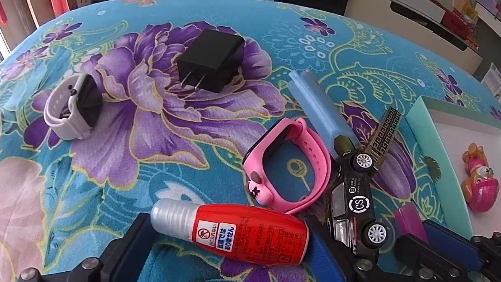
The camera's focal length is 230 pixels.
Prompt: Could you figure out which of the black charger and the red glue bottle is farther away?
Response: black charger

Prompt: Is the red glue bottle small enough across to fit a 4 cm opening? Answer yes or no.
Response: Yes

